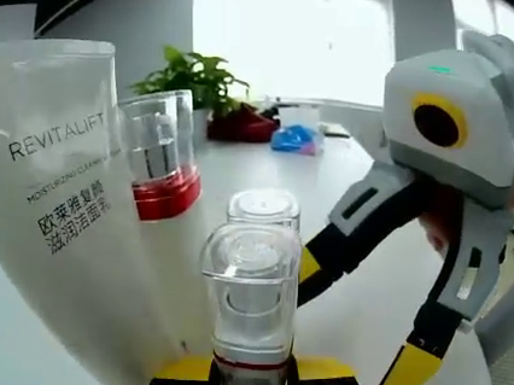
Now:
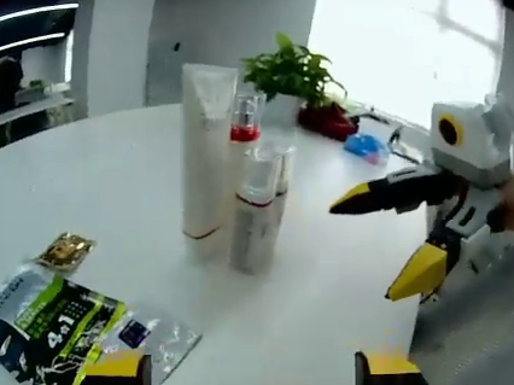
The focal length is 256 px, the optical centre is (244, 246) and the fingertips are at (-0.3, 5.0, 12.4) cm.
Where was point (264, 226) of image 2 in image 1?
[282, 382]
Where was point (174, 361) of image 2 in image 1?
out of view
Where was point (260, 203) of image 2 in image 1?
[272, 364]
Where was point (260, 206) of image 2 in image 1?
[273, 369]
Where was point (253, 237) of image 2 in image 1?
out of view
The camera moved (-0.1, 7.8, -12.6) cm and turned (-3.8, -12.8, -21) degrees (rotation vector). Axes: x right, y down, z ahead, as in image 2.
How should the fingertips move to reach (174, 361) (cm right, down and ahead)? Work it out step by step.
In image 1: out of view, so can't triangulate
Depth by eye ≈ 17.5 cm
Right of the camera ≈ -5.4 cm
Down from the camera ≈ 8.7 cm
From the fingertips = (right, down, depth) - fingertips = (-5.4, 8.7, 17.5) - (-0.3, 5.0, 12.4) = (-5.1, 3.7, 5.1) cm
Between the fingers? no
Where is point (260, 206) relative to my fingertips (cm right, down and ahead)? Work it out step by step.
In image 1: (273, 369)
Lens distortion: large, but it has little effect on this depth
Corrected for the turn = (273, 369) rotated by (3.8, 12.8, 21) degrees = (286, 365)
Disparity in y = 365 - 206 = 159 px
Pixels from centre = 365 - 246 = 119 px
Depth = (focal length × move down - pixels from centre × move ahead) / disparity = (256 × 7.8 - 119 × (-12.6)) / 159 = (1996.8 - (-1499.4)) / 159 = 3496.2 / 159 = 22.0 cm
Right of the camera = (x - centre x) × depth / focal length = (260 - 244) × 22.0 / 256 = 1.4 cm
Down from the camera = (y - centre y) × depth / focal length = (206 - 246) × 22.0 / 256 = -3.4 cm
From the fingertips = (right, down, depth) - fingertips = (1.4, -3.4, 22.0) - (-0.3, 5.0, 12.4) = (1.7, -8.4, 9.6) cm
Between the fingers? no
